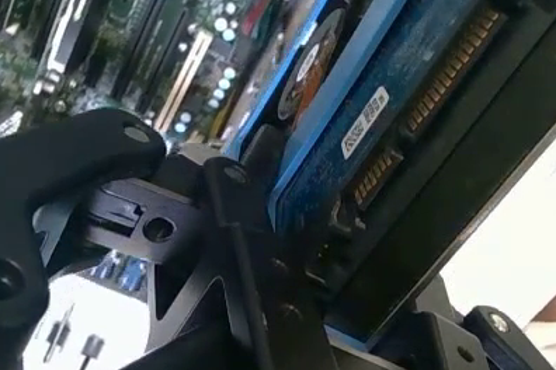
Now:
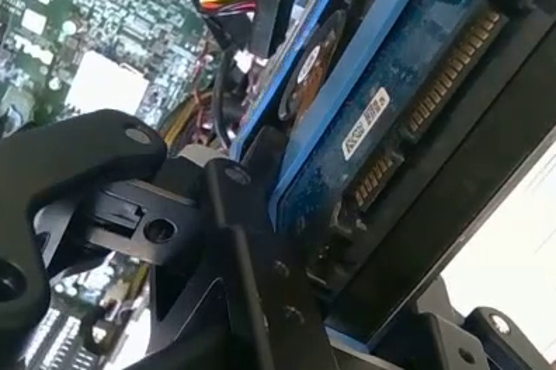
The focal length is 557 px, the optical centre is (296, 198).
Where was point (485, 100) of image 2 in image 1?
moved
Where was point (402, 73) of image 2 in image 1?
on the gripper
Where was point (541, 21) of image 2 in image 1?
moved
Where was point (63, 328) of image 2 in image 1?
hidden
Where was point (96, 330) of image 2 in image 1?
hidden
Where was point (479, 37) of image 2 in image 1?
moved
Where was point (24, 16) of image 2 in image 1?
out of view
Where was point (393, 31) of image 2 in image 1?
on the gripper
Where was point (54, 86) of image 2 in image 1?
out of view
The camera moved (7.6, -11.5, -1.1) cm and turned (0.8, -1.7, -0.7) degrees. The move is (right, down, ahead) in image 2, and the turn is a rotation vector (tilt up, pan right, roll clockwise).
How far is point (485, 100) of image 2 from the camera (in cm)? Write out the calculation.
Same point in image 1: it moved, so can't triangulate
Estimated depth ≈ 8.8 cm
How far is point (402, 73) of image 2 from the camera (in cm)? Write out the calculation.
Same point in image 1: it moves with the camera, so can't triangulate
Estimated depth ≈ 10.1 cm
